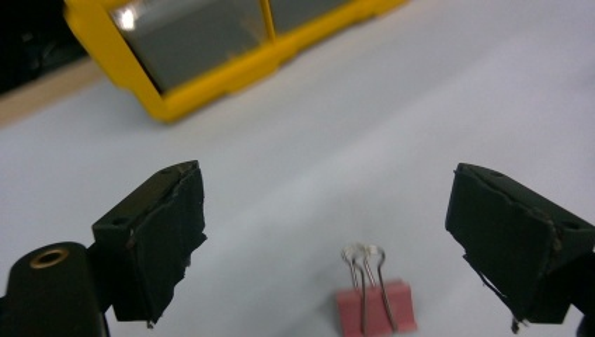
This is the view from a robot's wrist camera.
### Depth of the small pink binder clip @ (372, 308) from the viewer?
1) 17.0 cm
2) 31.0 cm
1

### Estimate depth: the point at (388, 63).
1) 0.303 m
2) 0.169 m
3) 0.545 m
1

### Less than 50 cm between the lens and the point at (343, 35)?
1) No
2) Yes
2

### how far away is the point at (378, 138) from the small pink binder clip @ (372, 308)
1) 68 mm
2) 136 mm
2

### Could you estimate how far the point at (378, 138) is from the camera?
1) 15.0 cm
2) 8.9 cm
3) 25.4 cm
3

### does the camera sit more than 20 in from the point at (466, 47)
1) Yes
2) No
2

